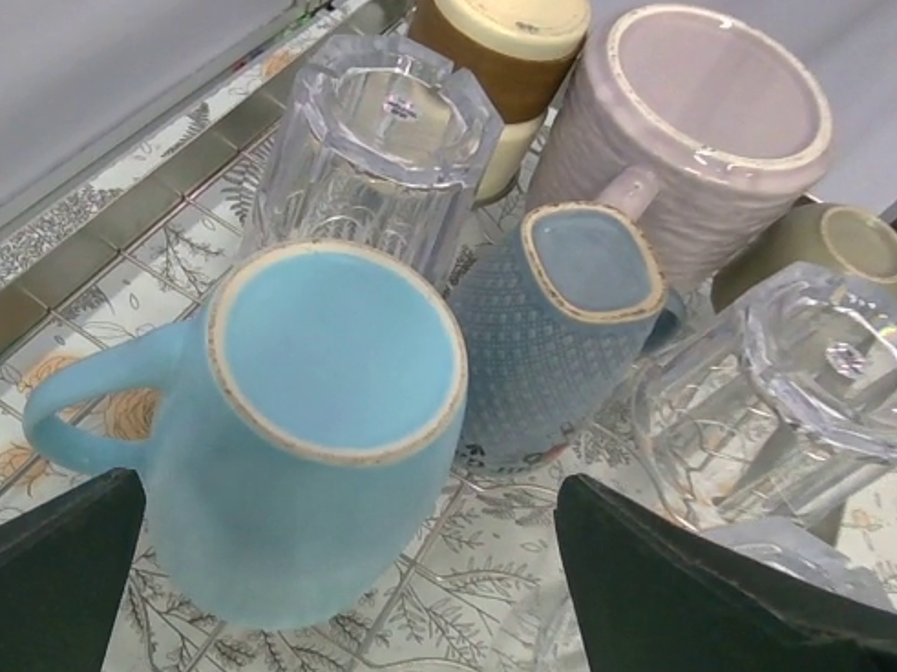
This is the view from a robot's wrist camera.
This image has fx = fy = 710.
In pixel coordinates, is x of the light blue mug near x=295, y=457 minus x of the lilac mug near x=685, y=94 positive or negative?
[A] positive [B] negative
Answer: B
Suppose a tracker confused the two and placed the light blue mug near x=295, y=457 at the lilac mug near x=685, y=94's location. In the image, is its error toward the right or left?
[A] right [B] left
Answer: A
Suppose the image is mirrored top-to-bottom; is the light blue mug near x=295, y=457 then positioned higher in it than the lilac mug near x=685, y=94?
[A] no [B] yes
Answer: B
Suppose someone insists the light blue mug near x=295, y=457 is not closer to the camera than the lilac mug near x=685, y=94. Are they right or wrong?
[A] right [B] wrong
Answer: B
